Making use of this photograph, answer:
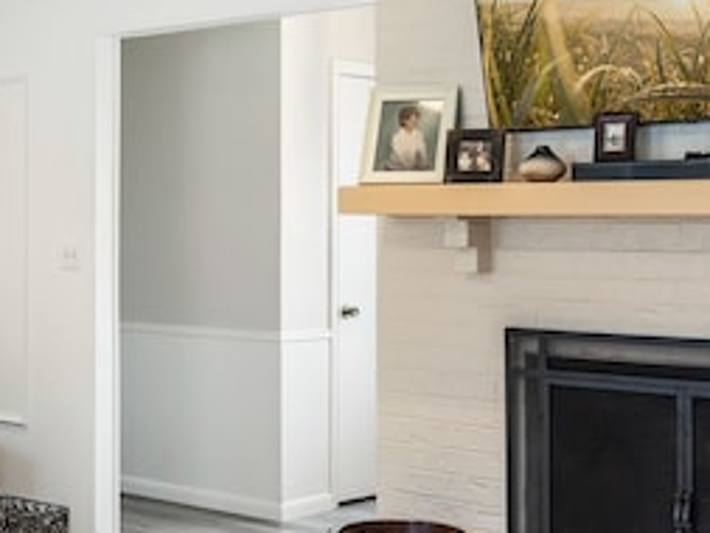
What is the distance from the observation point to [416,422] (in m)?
4.59

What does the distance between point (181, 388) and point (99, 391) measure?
1.14 meters

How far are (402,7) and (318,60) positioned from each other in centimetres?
225

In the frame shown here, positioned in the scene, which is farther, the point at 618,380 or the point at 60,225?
the point at 60,225

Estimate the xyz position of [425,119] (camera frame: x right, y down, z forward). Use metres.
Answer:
(0.20, -0.44, 4.44)

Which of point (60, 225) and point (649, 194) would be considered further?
point (60, 225)

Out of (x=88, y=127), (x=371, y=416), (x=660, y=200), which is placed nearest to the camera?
(x=660, y=200)

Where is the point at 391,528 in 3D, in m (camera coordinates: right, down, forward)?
(0.10, 0.78, 4.49)

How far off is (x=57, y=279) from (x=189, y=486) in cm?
144

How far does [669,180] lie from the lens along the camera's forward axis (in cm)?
376

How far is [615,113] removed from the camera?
4.04 meters

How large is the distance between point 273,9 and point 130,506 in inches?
106

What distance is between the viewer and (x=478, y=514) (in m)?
4.46

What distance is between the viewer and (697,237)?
4043 mm

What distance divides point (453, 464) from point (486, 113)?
41.2 inches

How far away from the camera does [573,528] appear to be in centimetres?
432

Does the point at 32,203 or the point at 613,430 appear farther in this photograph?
the point at 32,203

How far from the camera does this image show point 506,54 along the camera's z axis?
4.23 metres

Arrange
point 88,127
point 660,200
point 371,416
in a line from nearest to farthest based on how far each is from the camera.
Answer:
point 660,200 → point 88,127 → point 371,416

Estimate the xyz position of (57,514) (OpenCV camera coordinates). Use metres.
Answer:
(-1.16, 0.97, 5.74)

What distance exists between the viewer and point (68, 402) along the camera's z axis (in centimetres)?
586

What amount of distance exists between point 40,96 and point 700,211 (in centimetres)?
312

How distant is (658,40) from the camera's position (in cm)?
395
